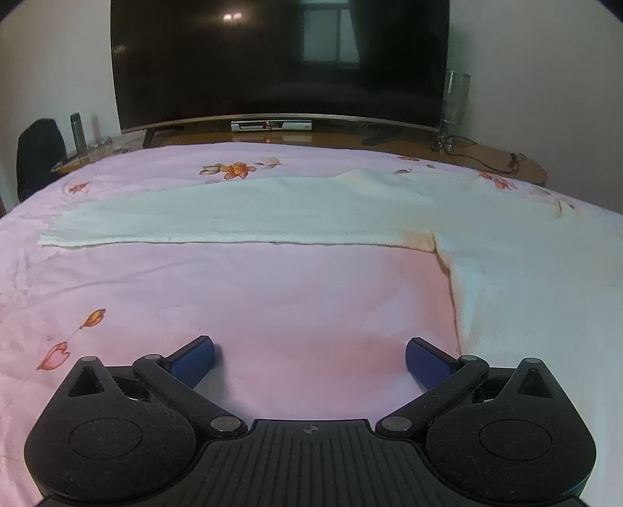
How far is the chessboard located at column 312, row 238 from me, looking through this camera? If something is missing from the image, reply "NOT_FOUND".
NOT_FOUND
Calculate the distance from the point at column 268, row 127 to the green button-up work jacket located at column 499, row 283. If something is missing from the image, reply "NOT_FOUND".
NOT_FOUND
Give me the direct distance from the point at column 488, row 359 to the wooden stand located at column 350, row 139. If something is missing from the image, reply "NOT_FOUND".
Somewhere around 0.796 m.
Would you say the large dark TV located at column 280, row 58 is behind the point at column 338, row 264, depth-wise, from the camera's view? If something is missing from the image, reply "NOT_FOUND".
Yes
